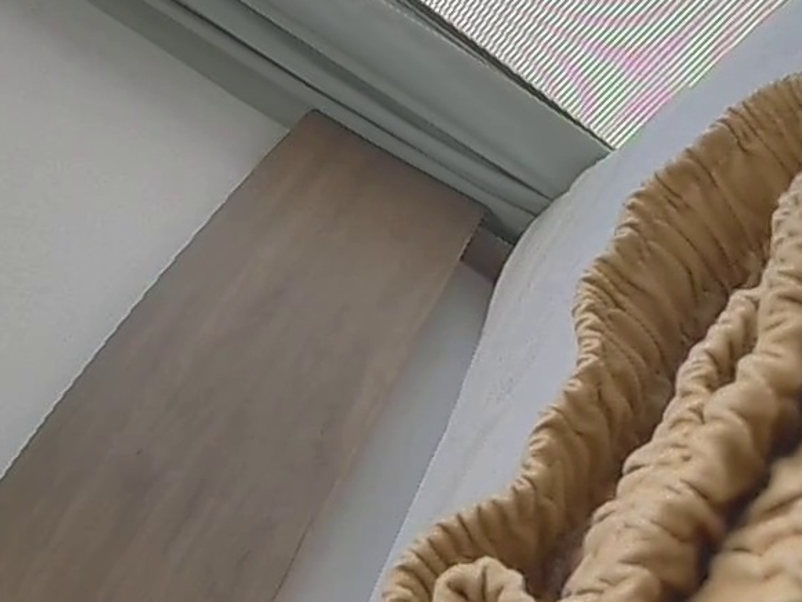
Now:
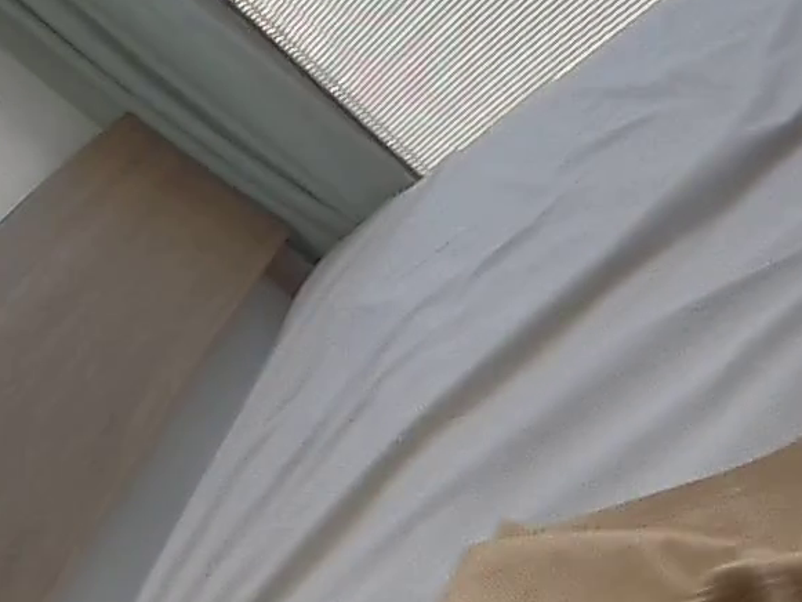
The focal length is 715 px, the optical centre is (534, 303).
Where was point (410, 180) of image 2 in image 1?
[603, 150]
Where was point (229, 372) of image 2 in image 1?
[439, 356]
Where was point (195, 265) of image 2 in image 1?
[396, 254]
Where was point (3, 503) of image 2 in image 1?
[233, 501]
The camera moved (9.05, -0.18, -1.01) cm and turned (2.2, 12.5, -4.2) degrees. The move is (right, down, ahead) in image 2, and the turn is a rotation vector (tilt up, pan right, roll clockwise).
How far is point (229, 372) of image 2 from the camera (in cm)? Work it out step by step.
Same point in image 1: (439, 356)
Lens distortion: too large to triangulate
Depth by eye ≈ 118.1 cm
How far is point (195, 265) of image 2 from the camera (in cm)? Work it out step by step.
Same point in image 1: (396, 254)
Lens distortion: too large to triangulate
Depth by eye ≈ 117.8 cm
